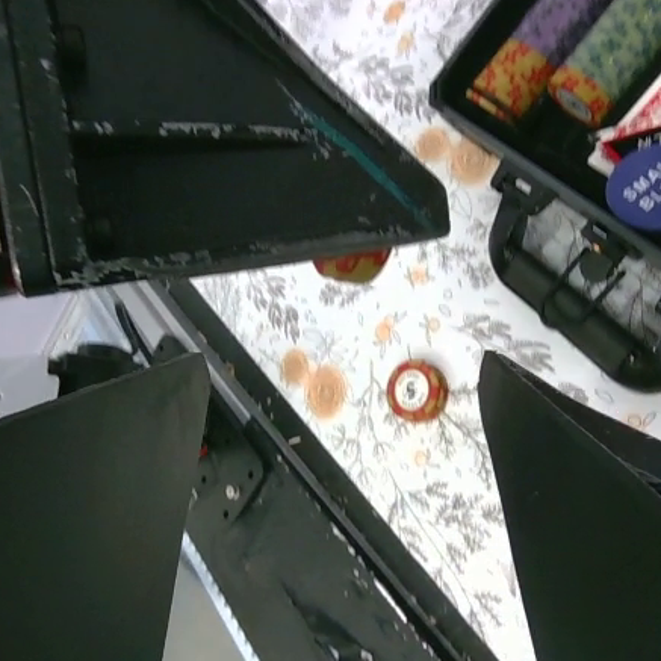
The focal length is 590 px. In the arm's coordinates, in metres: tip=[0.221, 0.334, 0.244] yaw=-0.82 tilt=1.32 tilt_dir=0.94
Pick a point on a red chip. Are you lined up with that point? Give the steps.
Red chip: pixel (418, 392)
Going straight down, the gripper lands at: (341, 370)
Offset right in the image ~ -0.107 m (measured parallel to the ground, though from here the point appears right of the landing spot)
Offset up in the image ~ 0.047 m (measured parallel to the ground, though from here the point appears below the landing spot)
Image right, in the arm's axes = (cos(yaw), sin(yaw)) = (cos(-0.82), sin(-0.82)) = (0.682, -0.731)
Image up, in the arm's axes = (-sin(yaw), cos(yaw)) = (0.731, 0.682)
Move = offset right * image right + offset up * image up = -0.107 * (0.682, -0.731) + 0.047 * (0.731, 0.682) = (-0.039, 0.110) m
Target = tip + move = (0.221, 0.334) + (-0.039, 0.110) = (0.182, 0.444) m
Distance to move = sqrt((-0.039)**2 + 0.110**2) = 0.117 m
Lined up (within 0.02 m)? 0.117 >= 0.02, so no
